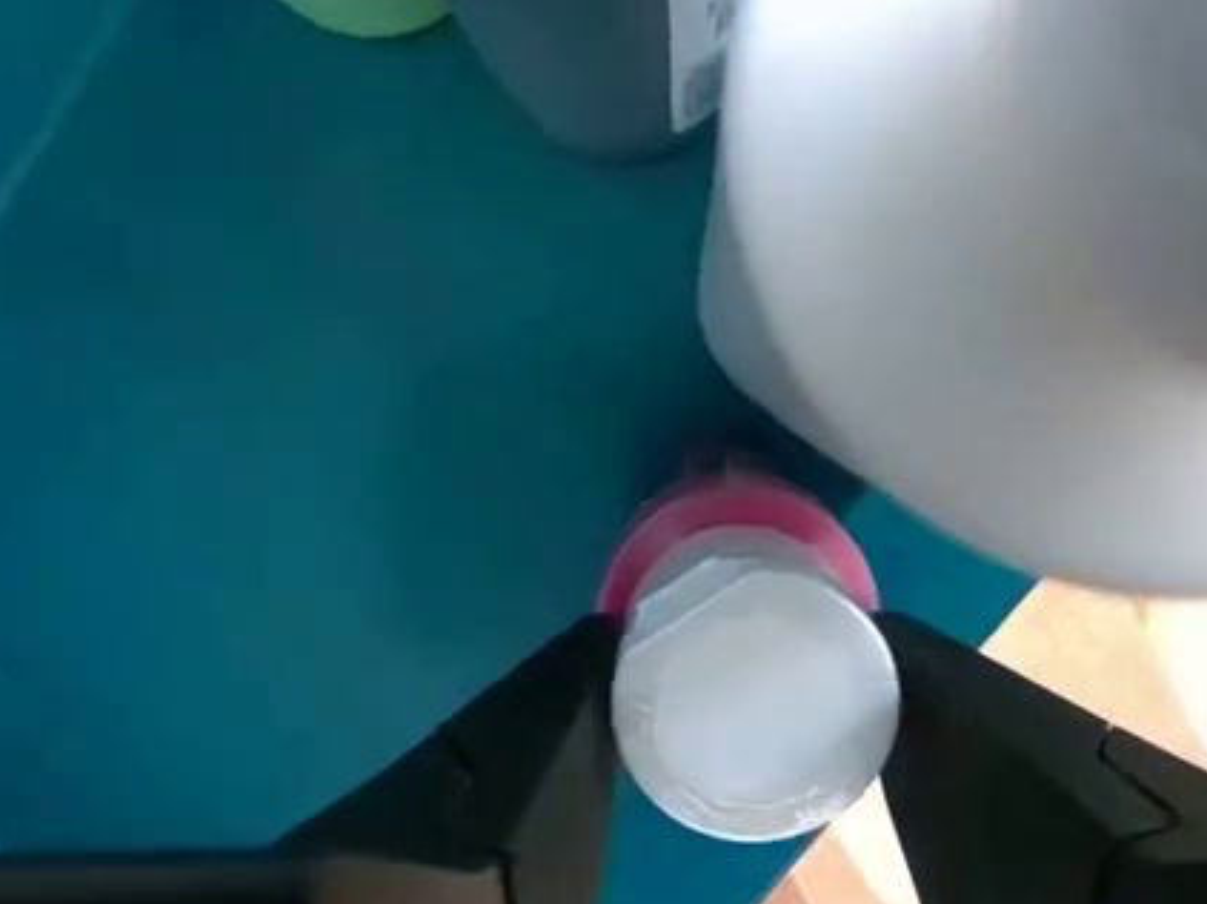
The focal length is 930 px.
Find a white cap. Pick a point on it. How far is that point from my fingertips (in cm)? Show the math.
Where the fingertips would meet: at (766, 659), depth ~ 10.9 cm
White cap: at (753, 693), depth ~ 8.7 cm
Ahead = object depth - fingertip depth = 8.7 - 10.9 = -2.2 cm
Right of the fingertips ~ -0.3 cm
Down from the fingertips ~ 0.0 cm
Total distance = sqrt(ahead**2 + right**2 + down**2) = sqrt((-2.2)**2 + (-0.3)**2 + 0.0**2) = 2.2 cm
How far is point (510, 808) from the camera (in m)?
0.063
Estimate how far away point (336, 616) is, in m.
0.188
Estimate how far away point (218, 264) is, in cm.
17.7
